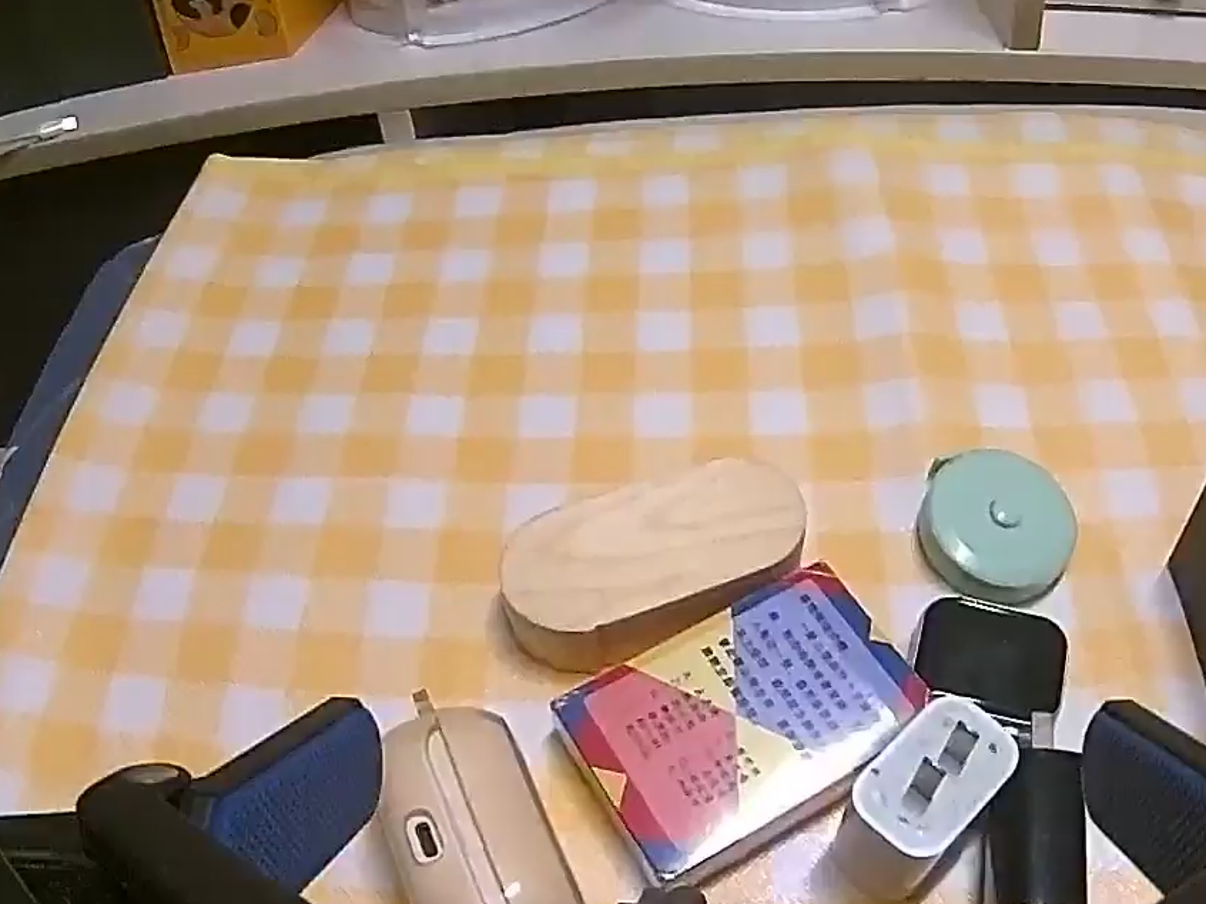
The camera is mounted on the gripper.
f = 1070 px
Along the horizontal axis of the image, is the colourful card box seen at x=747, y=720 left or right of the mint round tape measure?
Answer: left
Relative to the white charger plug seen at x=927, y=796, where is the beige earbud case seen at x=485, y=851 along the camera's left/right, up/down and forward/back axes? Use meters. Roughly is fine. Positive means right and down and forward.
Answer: (-0.10, 0.01, -0.01)
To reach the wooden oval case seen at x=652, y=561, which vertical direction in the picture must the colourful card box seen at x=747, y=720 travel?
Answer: up
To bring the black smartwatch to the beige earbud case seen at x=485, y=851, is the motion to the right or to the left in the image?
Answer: left
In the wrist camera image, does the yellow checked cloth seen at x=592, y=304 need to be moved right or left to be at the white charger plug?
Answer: right
